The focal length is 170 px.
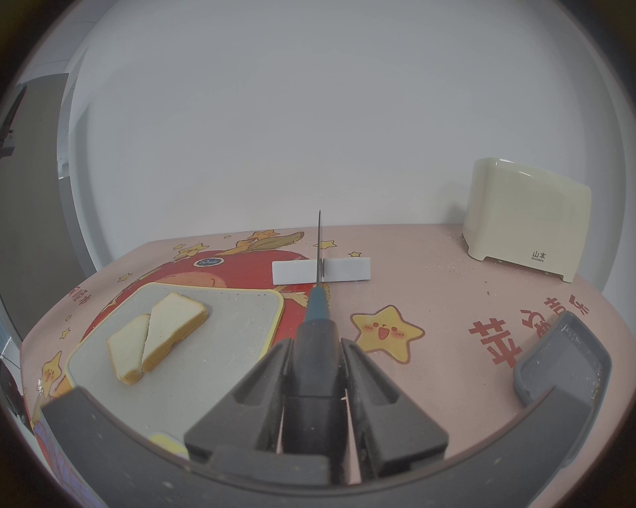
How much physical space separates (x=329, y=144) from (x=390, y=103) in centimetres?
17.2

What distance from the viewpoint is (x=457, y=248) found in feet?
0.85

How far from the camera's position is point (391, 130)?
1.025ft

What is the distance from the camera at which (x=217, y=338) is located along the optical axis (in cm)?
13.0

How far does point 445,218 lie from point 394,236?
0.647 feet

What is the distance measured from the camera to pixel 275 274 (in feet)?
0.67

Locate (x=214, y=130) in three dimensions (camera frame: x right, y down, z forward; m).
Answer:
(-0.254, -0.312, 0.335)

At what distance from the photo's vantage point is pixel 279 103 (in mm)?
306

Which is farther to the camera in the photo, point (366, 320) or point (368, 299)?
point (368, 299)

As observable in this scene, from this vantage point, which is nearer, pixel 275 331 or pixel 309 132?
pixel 275 331

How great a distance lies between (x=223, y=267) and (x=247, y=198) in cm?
21.7

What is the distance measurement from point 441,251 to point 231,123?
0.53 meters

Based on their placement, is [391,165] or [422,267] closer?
[422,267]

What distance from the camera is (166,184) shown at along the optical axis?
1.305 feet

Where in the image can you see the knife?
[319,248]

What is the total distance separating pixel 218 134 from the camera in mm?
339

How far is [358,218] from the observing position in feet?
1.33

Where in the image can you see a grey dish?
(562, 367)

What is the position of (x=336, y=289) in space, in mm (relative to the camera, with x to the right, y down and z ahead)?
(24, 40, 194)
